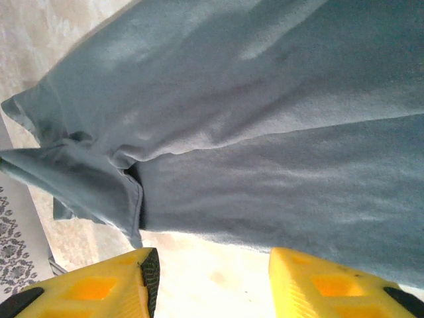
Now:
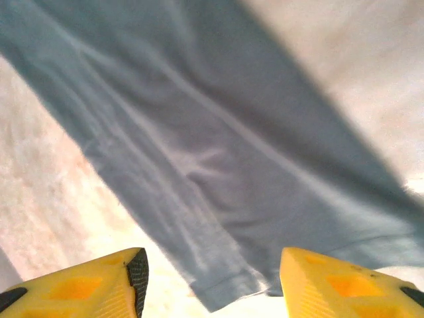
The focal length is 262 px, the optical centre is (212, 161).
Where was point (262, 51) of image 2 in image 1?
out of view
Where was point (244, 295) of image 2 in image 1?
out of view
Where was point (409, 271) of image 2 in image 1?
out of view
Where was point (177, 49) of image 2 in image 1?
[325, 138]
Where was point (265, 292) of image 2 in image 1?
out of view
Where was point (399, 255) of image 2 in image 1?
out of view
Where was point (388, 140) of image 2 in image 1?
out of view
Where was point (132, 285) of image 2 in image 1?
on the gripper
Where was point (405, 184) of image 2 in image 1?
out of view
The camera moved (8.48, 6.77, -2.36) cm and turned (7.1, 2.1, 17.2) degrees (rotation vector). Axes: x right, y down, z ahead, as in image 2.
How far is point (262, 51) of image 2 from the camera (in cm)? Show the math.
In image 1: out of view, so can't triangulate
Estimated depth ≈ 16.0 cm
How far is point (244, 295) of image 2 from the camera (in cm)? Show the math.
In image 1: out of view, so can't triangulate
Estimated depth ≈ 25.3 cm
